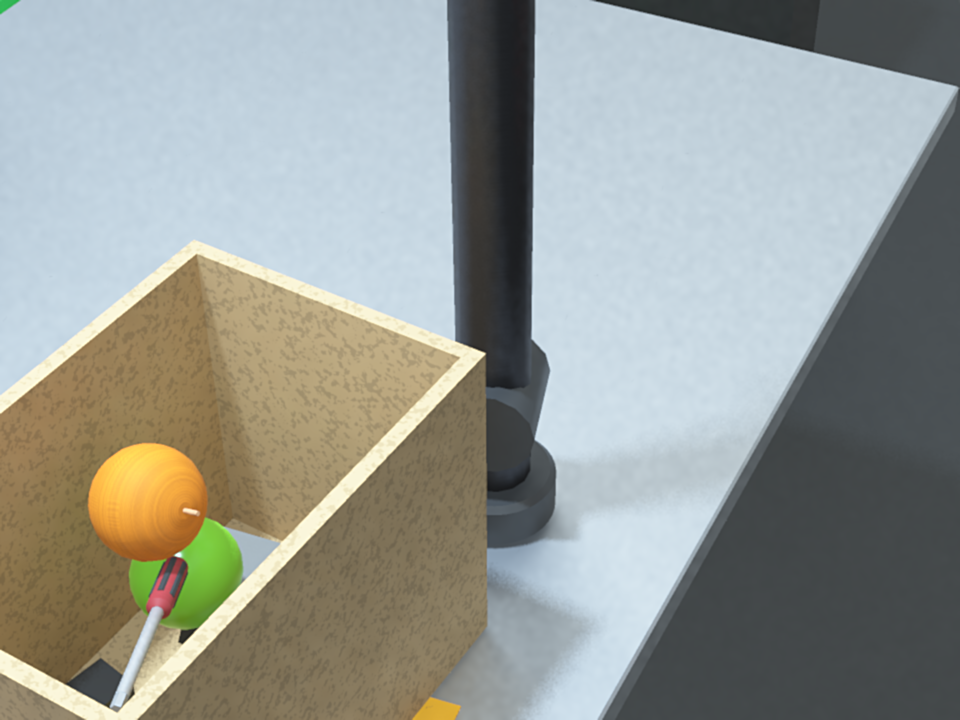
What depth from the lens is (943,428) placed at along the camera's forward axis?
8.123 feet

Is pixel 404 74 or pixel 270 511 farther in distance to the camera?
pixel 404 74

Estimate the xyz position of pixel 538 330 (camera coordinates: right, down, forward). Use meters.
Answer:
(0.044, -0.022, 1.319)

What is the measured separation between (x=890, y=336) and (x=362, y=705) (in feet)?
5.923

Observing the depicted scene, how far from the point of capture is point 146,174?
4.857 ft

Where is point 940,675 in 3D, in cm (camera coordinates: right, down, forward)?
(55.6, 38.1, 213.9)

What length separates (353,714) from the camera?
38.01 inches

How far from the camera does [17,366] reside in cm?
129.2

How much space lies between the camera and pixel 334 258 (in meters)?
1.389

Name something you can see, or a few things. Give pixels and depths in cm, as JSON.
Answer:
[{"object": "screwdriver", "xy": [157, 610], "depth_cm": 90.8}]

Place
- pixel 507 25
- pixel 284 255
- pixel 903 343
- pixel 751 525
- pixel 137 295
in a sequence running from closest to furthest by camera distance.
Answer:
pixel 507 25 → pixel 137 295 → pixel 284 255 → pixel 751 525 → pixel 903 343

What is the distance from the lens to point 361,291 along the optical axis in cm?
135.7

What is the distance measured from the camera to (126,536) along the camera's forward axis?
36.06 inches

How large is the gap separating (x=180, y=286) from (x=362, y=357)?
0.384ft

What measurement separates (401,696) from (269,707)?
15.4cm

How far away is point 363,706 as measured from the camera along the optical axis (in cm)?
97.3

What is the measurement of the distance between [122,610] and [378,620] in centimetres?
21.3

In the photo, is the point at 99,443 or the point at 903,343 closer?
the point at 99,443
